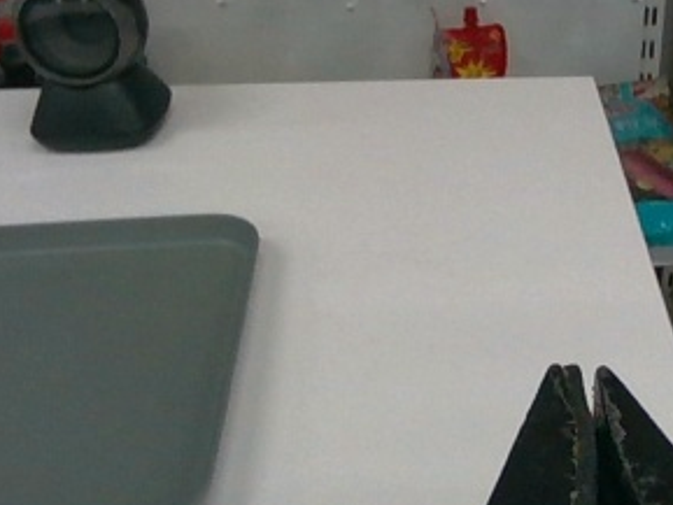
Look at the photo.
When you look at this photo, can you tell me which of the two, the point at x=611, y=52 or the point at x=145, y=101, is positioned farther away from the camera that took it?
the point at x=611, y=52
ok so the point at x=75, y=147 and the point at x=622, y=98, which one is further away from the camera in this shot
the point at x=622, y=98
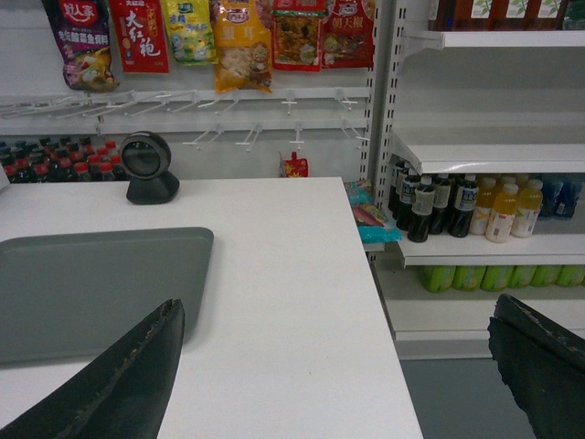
When you look at this photo, can you tell me which of the two, the point at x=280, y=116 or the point at x=263, y=22, is positioned farther away from the camera that took it?
the point at x=280, y=116
ok so the point at x=434, y=236 and the point at x=269, y=310, which one is further away from the camera in this shot
the point at x=434, y=236
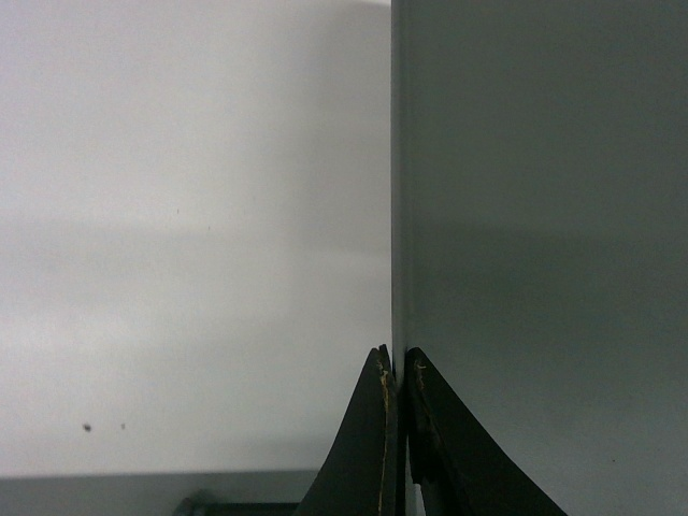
When you look at this photo, can you tell me which of the two, the tray near x=536, y=247 or the point at x=119, y=252, is positioned farther away from the camera that took it?
the point at x=119, y=252
ok so the point at x=452, y=487 and the point at x=326, y=38, which one is further away from the camera in this shot
the point at x=326, y=38
